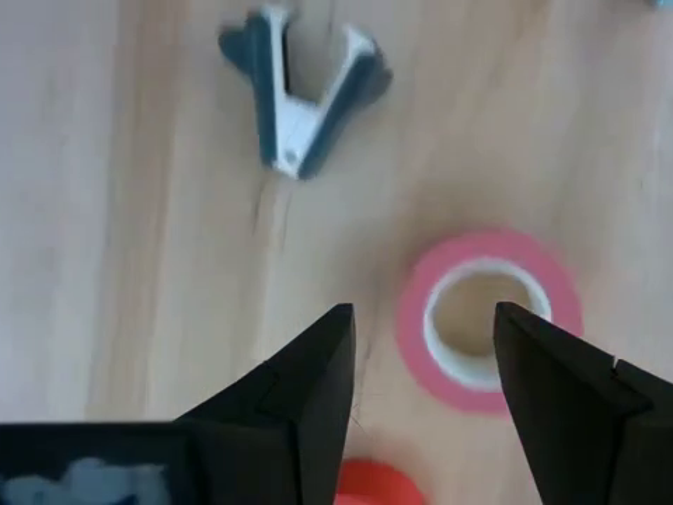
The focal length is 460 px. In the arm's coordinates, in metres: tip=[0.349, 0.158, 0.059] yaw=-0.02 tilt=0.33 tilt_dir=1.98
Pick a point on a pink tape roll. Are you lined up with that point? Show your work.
Pink tape roll: at (457, 376)
Where the gripper would land: (442, 297)
Offset right in the image: about 0.005 m
Offset up in the image: about -0.026 m
Image right, in the arm's axes = (cos(yaw), sin(yaw)) = (cos(-0.02), sin(-0.02)) = (1.000, -0.020)
Image up, in the arm's axes = (-sin(yaw), cos(yaw)) = (0.020, 1.000)
Move = offset right * image right + offset up * image up = 0.005 * (1.000, -0.020) + (-0.026) * (0.020, 1.000) = (0.004, -0.026) m
New position = tip + move = (0.349, 0.158) + (0.004, -0.026) = (0.353, 0.132) m
Length of the move = sqrt(0.004^2 + (-0.026)^2) = 0.026 m
Lined up (within 0.02 m)? 0.026 >= 0.02, so no
